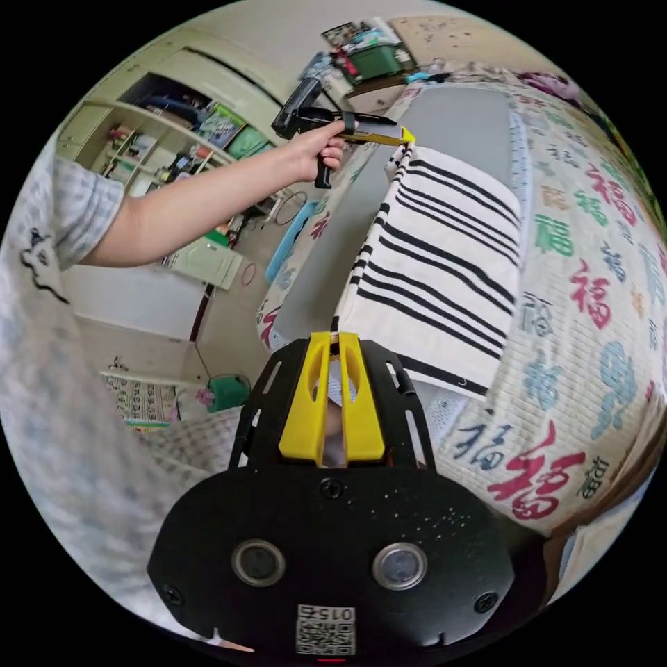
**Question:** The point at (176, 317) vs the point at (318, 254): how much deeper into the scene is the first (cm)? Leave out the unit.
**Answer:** 155

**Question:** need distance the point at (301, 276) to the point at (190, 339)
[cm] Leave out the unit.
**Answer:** 264

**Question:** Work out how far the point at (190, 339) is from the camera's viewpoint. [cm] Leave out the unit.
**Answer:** 226

